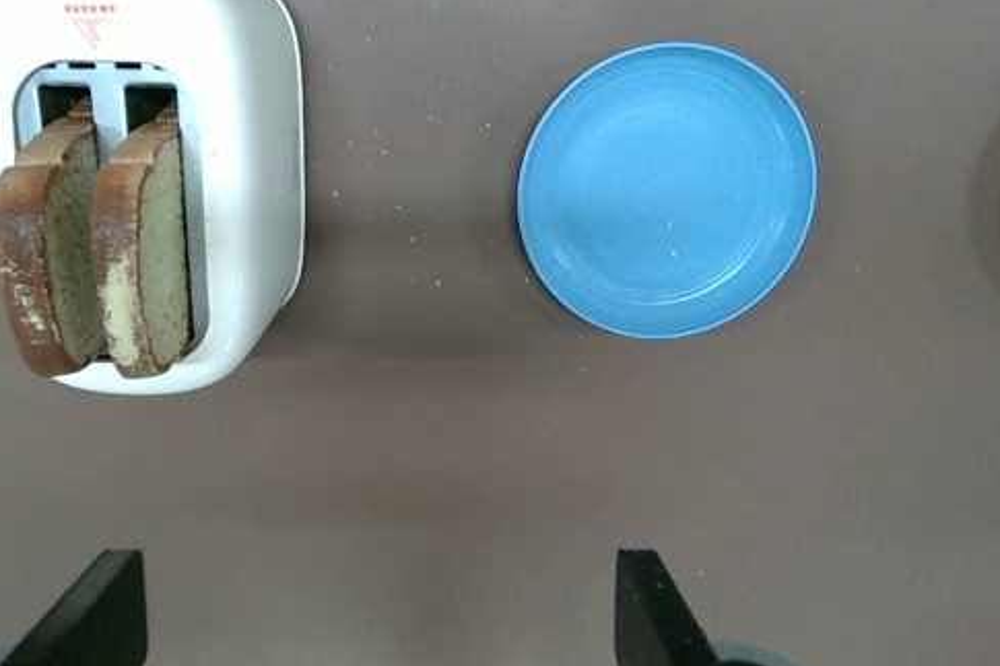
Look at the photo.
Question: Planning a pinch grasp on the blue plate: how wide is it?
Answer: That'd be about 20.0 cm.

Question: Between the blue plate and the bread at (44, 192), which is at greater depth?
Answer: The more distant is the blue plate.

